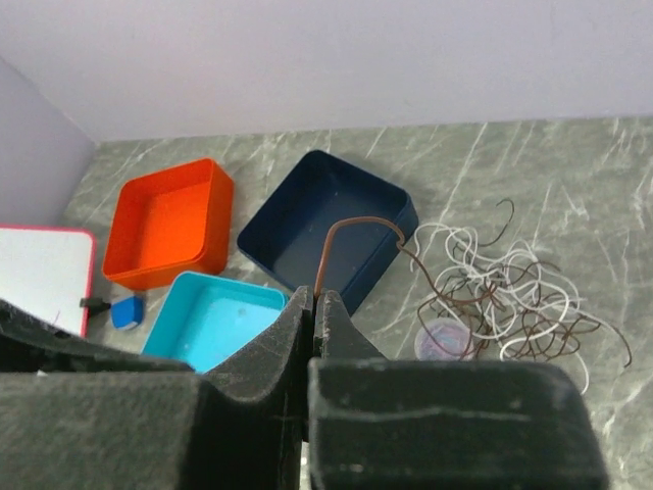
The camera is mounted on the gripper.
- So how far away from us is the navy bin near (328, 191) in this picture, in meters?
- about 0.662 meters
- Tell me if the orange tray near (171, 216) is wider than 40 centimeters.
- no
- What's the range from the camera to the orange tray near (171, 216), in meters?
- about 0.751 meters
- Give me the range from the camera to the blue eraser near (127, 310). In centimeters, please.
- about 66.5 centimeters
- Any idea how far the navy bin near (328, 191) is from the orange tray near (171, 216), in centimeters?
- about 28.4 centimeters
